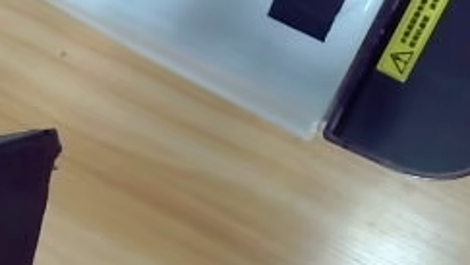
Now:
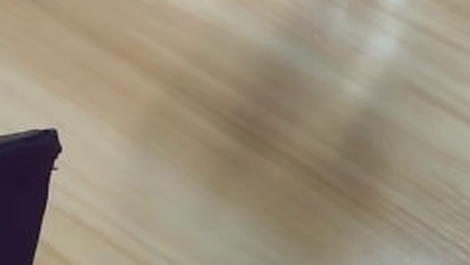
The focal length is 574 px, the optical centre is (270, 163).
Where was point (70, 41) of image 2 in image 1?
[135, 207]
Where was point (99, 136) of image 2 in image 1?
out of view
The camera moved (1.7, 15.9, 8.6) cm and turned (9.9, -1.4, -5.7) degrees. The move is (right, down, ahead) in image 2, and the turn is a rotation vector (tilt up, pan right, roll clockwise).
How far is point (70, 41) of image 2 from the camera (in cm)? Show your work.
Match in image 1: (135, 207)
Lens distortion: small
Corrected for the turn = (135, 207) rotated by (-9.9, 1.4, 5.7) degrees = (138, 295)
Disparity in y = 295 - 41 = 254 px
Pixels from centre = 295 - 163 = 132 px
Depth = (focal length × move down - pixels from centre × move ahead) / disparity = (574 × 15.9 - 132 × 8.6) / 254 = (9126.6 - 1135.2) / 254 = 7991.4 / 254 = 31.5 cm
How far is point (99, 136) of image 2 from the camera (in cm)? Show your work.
Match in image 1: out of view, so can't triangulate
Depth by eye ≈ 30.5 cm
